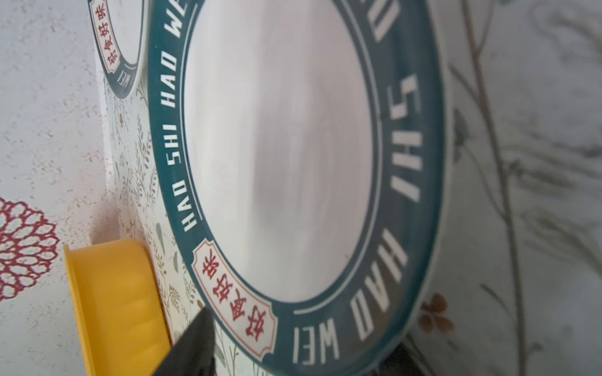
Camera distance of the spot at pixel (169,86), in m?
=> approx. 0.142 meters
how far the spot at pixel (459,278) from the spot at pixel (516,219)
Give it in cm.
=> approx. 2.0 centimeters
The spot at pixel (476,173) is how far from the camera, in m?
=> approx. 0.066 meters
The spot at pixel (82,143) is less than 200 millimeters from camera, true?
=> nope
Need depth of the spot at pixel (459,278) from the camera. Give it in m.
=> approx. 0.075 meters
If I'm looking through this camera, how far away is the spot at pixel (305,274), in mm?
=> approx. 114 millimeters
